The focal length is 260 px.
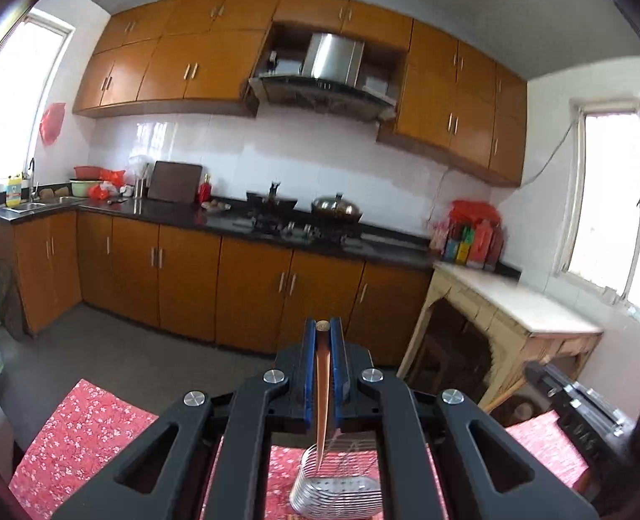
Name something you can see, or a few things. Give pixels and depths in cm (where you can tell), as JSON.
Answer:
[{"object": "wooden chopstick", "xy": [321, 399]}, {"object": "wire utensil holder", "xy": [337, 491]}, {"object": "table run brown kitchen cabinets", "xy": [249, 290], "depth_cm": 129.5}, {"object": "red floral tablecloth", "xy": [82, 433]}]

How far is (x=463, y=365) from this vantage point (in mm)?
982

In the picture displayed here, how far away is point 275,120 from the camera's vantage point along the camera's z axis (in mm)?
1577

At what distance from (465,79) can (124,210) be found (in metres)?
2.305

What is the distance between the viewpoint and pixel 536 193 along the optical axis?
4.201 feet

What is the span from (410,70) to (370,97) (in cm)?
39.2

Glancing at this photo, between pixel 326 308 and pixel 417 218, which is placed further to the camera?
pixel 417 218

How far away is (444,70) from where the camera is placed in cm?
119.8

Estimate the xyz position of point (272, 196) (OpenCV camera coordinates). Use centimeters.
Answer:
(-25.1, -33.8, 133.3)

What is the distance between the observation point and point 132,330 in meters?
1.266

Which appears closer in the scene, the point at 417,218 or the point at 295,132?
the point at 295,132

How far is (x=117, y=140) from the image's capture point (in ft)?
4.850

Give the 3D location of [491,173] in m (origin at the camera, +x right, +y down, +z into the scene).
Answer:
(1.204, -0.608, 1.450)

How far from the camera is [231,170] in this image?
1.642 m

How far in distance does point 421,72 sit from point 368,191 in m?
0.921

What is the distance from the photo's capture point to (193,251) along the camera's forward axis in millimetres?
1214

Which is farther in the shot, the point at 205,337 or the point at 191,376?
the point at 205,337

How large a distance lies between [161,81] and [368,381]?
1.859 m
